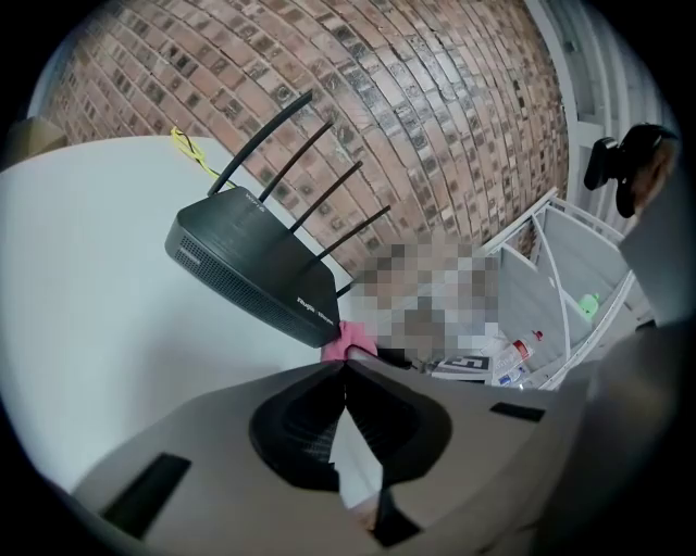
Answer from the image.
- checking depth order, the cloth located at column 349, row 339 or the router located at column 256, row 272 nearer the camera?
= router
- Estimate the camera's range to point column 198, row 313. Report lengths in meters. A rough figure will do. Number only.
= 0.12
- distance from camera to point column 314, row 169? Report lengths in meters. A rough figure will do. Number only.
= 0.42
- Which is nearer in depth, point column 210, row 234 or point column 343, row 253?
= point column 210, row 234
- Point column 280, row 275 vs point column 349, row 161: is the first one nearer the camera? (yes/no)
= yes
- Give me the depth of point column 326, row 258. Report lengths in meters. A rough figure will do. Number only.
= 0.54
